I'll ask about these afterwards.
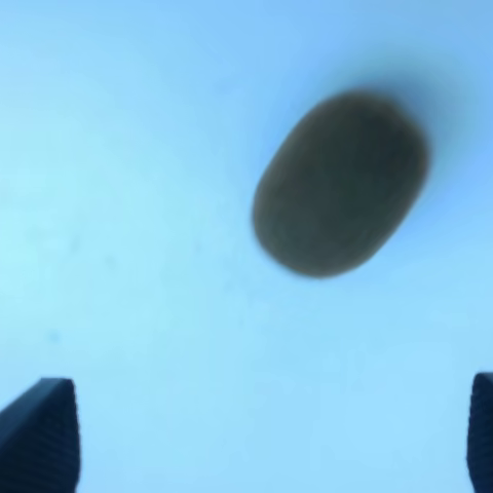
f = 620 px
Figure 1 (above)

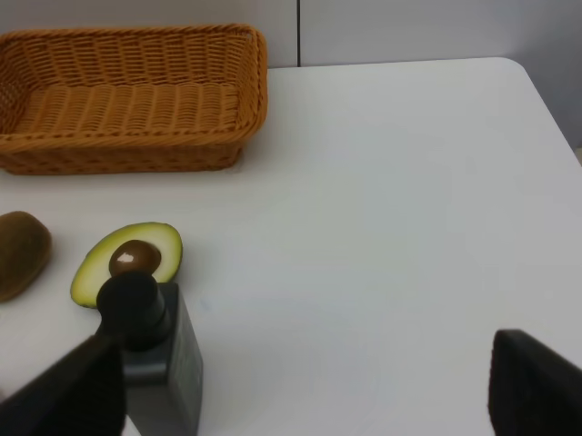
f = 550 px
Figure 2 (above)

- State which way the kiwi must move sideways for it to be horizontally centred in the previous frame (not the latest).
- Left.
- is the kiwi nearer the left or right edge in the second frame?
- Left.
